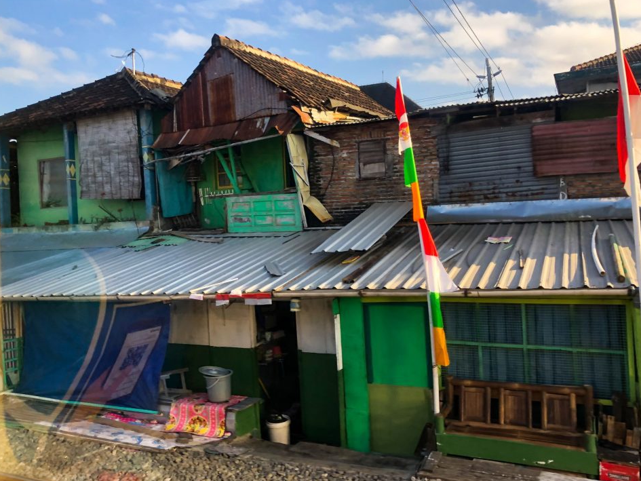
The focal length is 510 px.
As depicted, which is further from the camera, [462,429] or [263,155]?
[263,155]

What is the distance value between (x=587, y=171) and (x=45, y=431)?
11136 millimetres

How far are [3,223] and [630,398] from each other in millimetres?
17066

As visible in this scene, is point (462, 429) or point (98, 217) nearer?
point (462, 429)

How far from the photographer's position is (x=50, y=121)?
587 inches

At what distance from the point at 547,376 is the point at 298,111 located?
738 centimetres

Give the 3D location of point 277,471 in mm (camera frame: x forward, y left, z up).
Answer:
(7647, 632, -3418)

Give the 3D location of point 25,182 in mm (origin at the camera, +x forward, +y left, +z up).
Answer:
(16190, 9254, 1811)

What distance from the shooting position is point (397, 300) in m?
8.29

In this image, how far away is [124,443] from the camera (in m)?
8.82

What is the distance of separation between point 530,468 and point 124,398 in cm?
741

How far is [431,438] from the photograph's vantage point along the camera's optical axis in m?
7.77

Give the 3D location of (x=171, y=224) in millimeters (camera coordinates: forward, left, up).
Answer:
(14054, 4056, 428)

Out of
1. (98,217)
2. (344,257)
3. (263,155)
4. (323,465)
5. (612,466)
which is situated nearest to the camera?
(612,466)

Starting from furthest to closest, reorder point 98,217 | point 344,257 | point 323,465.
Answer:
point 98,217 → point 344,257 → point 323,465

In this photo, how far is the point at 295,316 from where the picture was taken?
10.8 m

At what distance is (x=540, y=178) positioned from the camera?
32.0 ft

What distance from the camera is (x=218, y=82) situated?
42.2ft

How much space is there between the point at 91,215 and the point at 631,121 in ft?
45.0

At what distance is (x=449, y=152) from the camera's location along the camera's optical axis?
34.3ft

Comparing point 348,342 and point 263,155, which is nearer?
point 348,342

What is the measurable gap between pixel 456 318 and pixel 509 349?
0.88 metres

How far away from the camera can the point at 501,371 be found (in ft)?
25.3
